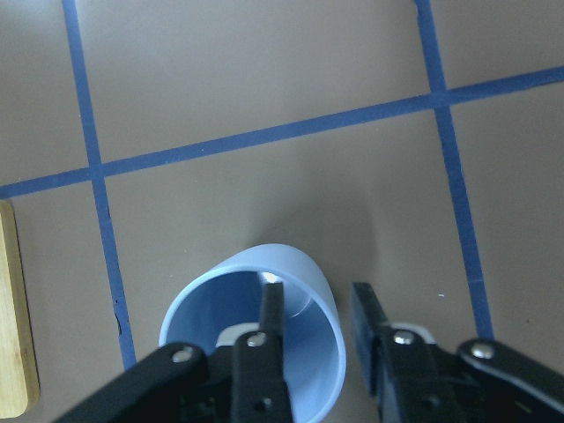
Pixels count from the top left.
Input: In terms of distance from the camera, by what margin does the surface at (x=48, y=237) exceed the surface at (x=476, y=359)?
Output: 19.1 cm
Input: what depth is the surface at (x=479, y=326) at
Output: 25.5 cm
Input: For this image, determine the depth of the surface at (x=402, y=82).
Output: 25.8 cm
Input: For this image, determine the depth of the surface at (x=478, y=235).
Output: 25.4 cm
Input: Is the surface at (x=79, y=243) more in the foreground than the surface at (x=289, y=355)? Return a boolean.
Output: false
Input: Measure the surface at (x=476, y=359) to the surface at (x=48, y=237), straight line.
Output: 29.2 cm
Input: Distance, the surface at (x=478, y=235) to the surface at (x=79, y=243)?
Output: 26.7 cm
